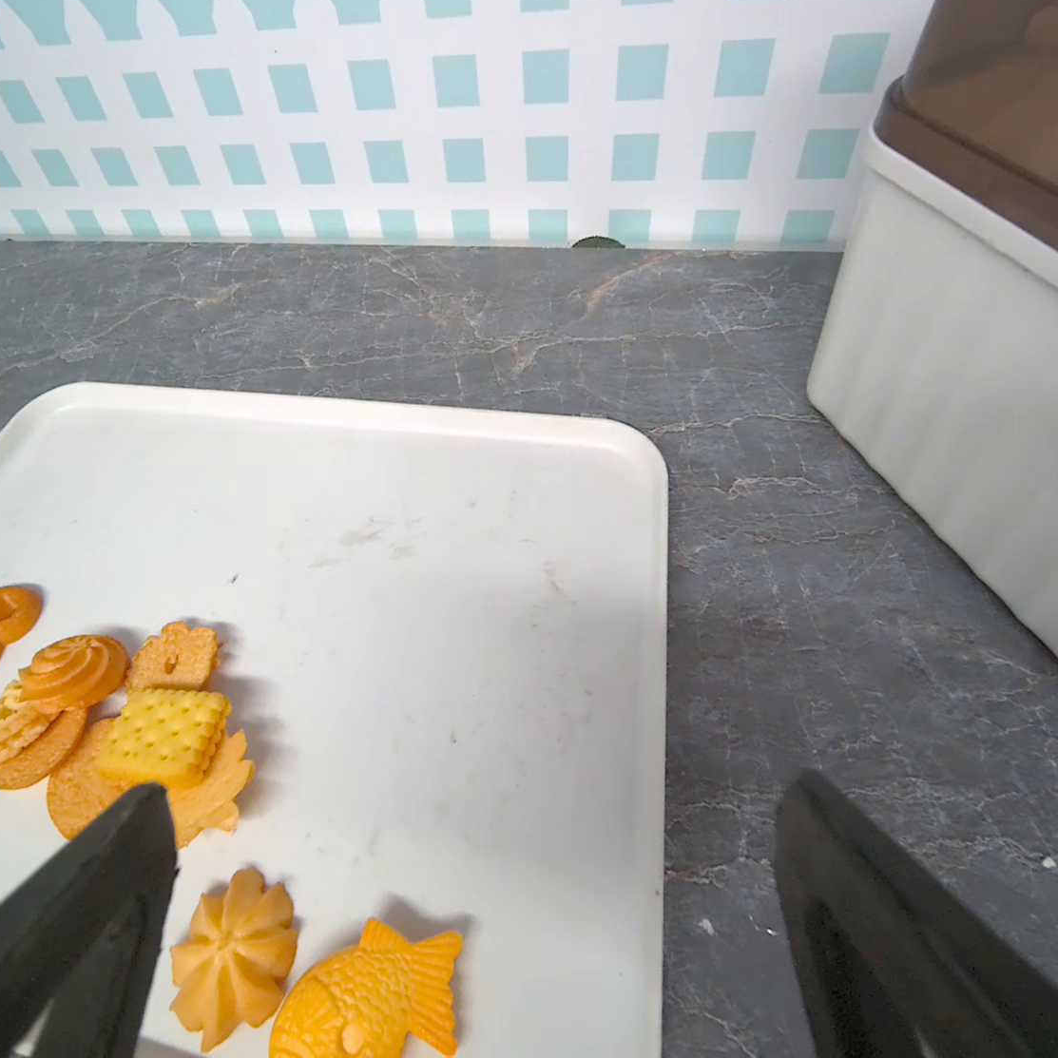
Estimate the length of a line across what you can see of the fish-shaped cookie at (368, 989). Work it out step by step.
True span ≈ 4.9 cm
Opposite edges: (292, 989), (450, 989)
Apparent span = 450 − 292 = 158 px
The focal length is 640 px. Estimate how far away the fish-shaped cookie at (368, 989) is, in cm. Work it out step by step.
Distance = focal length × true span / apparent span = 640 × 4.9 / 158 = 19.8 cm
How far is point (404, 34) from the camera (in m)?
0.427
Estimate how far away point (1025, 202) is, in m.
0.195
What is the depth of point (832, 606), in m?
0.274
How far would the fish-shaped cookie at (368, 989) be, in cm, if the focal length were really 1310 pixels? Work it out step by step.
Distance = focal length × true span / apparent span = 1310 × 4.9 / 158 = 40.6 cm
